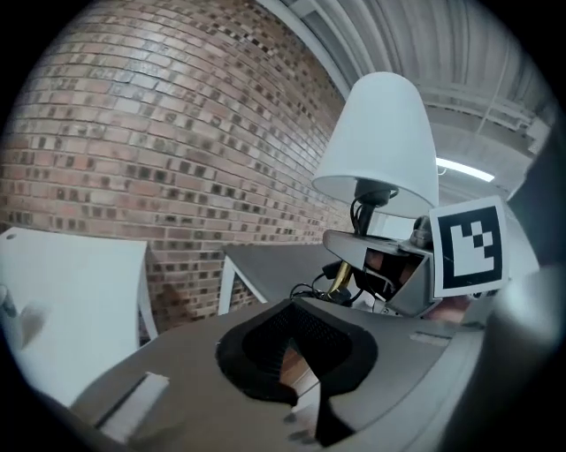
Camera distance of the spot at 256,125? 59.9 centimeters
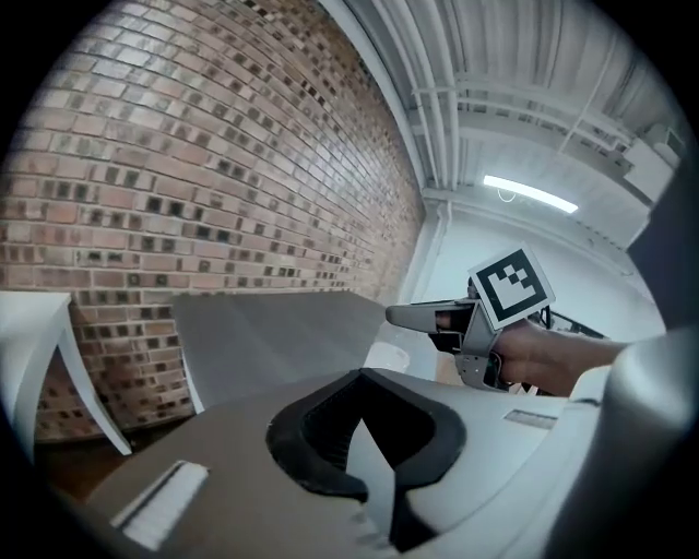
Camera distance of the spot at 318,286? 107.8 centimeters
